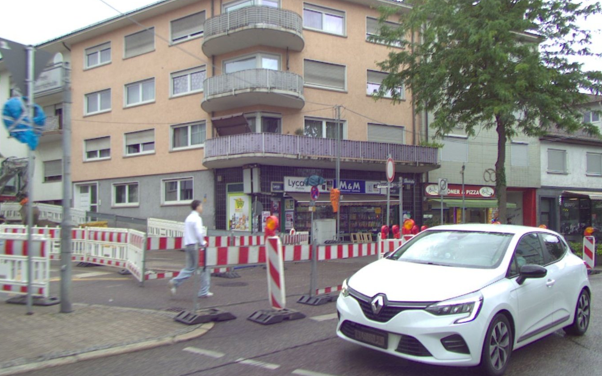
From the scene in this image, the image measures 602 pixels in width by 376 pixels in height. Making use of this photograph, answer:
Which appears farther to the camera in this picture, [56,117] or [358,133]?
[56,117]

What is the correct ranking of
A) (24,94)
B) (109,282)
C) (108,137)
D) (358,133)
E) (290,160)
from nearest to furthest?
(24,94) → (109,282) → (290,160) → (358,133) → (108,137)

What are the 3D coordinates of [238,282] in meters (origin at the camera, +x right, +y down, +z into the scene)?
(-1.37, 1.97, 9.42)

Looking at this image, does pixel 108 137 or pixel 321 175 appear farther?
pixel 108 137

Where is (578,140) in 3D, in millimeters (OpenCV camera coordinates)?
(18285, -2968, 31132)

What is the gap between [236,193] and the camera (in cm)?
2136

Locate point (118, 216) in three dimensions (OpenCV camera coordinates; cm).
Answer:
(-982, 149, 2309)

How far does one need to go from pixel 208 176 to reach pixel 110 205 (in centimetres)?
738

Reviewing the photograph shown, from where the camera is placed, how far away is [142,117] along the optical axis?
24.4 meters

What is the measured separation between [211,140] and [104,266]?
392 inches

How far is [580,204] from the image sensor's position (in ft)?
114

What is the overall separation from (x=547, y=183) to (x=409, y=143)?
40.4ft

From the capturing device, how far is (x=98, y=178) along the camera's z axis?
25930 millimetres

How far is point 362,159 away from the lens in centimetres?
2154

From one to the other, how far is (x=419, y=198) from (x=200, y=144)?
1213 cm

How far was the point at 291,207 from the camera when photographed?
71.0 ft

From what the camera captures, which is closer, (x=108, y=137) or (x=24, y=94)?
(x=24, y=94)

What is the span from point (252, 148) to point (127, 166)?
943cm

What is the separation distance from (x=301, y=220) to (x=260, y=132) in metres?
5.89

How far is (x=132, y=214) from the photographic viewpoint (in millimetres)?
24485

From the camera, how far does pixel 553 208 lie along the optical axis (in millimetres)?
30252

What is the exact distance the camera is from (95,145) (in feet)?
86.0

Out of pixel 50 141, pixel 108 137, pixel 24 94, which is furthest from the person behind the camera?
pixel 50 141
